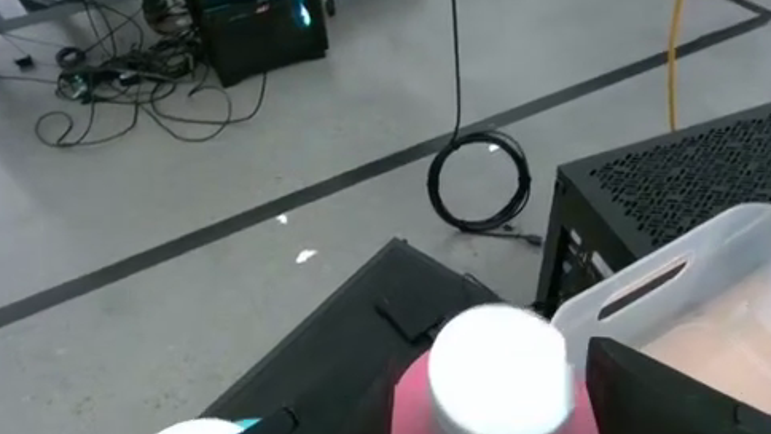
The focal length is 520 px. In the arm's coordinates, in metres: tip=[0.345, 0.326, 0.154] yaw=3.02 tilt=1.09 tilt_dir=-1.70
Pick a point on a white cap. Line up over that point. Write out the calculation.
White cap: at (500, 372)
Where the gripper would land: (486, 355)
Gap right in the picture ≈ 0.002 m
Gap up in the picture ≈ -0.013 m
Picture right, in the arm's axes = (cos(yaw), sin(yaw)) = (cos(3.02), sin(3.02)) = (-0.993, 0.121)
Picture up, in the arm's axes = (-sin(yaw), cos(yaw)) = (-0.121, -0.993)
Move = gap right * picture right + gap up * picture up = 0.002 * (-0.993, 0.121) + (-0.013) * (-0.121, -0.993) = (0.000, 0.013) m
New position = tip + move = (0.345, 0.326) + (0.000, 0.013) = (0.345, 0.339) m
Distance to move = sqrt(0.000^2 + 0.013^2) = 0.013 m
Already lined up (within 0.02 m)? 0.013 < 0.02, so yes
